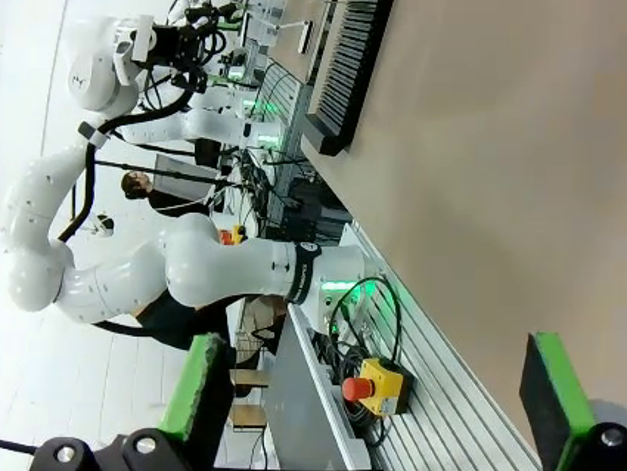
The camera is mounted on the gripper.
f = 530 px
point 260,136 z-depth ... 83 in.
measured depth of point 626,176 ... 12 in.
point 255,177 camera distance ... 94 in.
